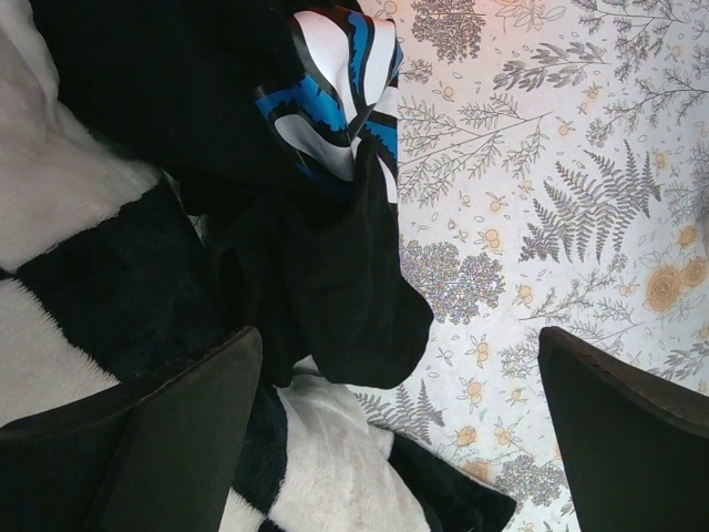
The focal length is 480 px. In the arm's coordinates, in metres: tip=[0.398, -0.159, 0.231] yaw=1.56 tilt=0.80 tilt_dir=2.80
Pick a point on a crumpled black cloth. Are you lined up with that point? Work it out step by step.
Crumpled black cloth: pixel (326, 278)
Going straight down, the gripper lands at: (340, 281)
Gap right in the image ~ -0.007 m
Gap up in the image ~ 0.002 m
Image right, in the arm's axes = (cos(yaw), sin(yaw)) = (cos(1.56), sin(1.56)) = (0.011, 1.000)
Image up, in the arm's axes = (-sin(yaw), cos(yaw)) = (-1.000, 0.011)
Move = gap right * image right + gap up * image up = -0.007 * (0.011, 1.000) + 0.002 * (-1.000, 0.011) = (-0.002, -0.007) m
New position = tip + move = (0.398, -0.159) + (-0.002, -0.007) = (0.396, -0.166) m
Length of the move = sqrt((-0.002)**2 + (-0.007)**2) = 0.007 m
Lined up (within 0.02 m)? 0.007 < 0.02, so yes
